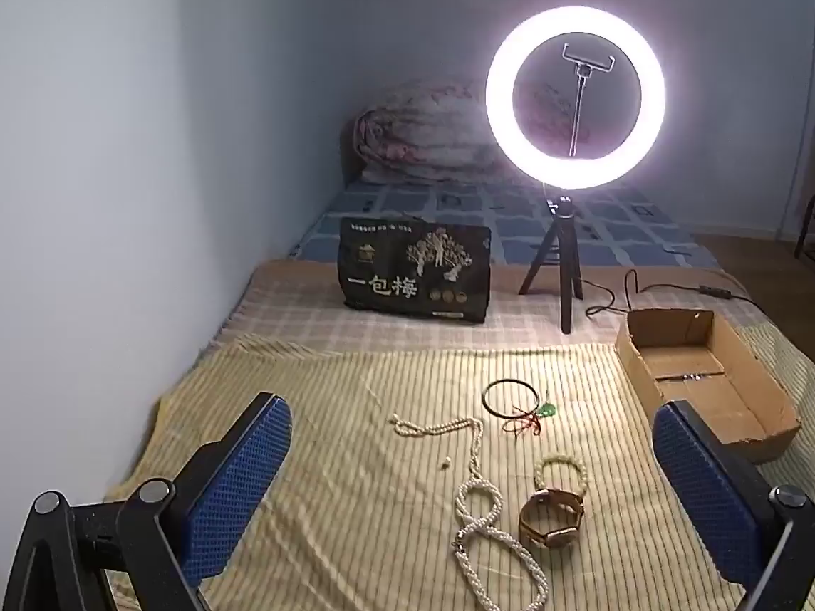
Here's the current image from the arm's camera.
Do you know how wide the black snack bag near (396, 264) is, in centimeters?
14.5 cm

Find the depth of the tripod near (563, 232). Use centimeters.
65.3 cm

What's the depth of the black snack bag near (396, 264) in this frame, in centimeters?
66.1 cm

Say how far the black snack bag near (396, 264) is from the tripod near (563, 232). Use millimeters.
257 mm

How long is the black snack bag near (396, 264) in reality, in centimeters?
24.0 cm

